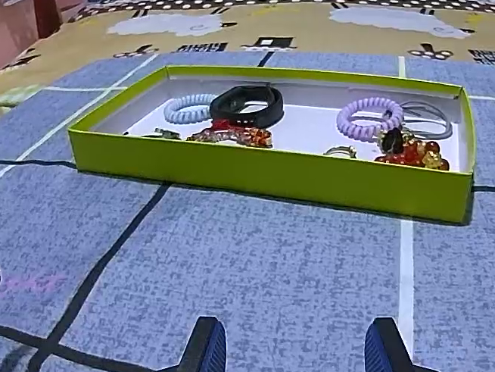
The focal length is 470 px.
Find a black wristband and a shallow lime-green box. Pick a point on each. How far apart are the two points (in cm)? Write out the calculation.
Black wristband: at (225, 107), depth ≈ 38.0 cm
Shallow lime-green box: at (107, 139), depth ≈ 30.0 cm
Offset across the image ≈ 8.0 cm
Depth offset = 38.0 - 30.0 = 8.0 cm
Total distance = √(offset across the image² + depth offset²) = √(8.0² + 8.0²) = 11.3 cm
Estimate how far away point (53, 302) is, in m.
0.212
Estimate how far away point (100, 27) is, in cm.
107.3
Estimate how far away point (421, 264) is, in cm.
23.3
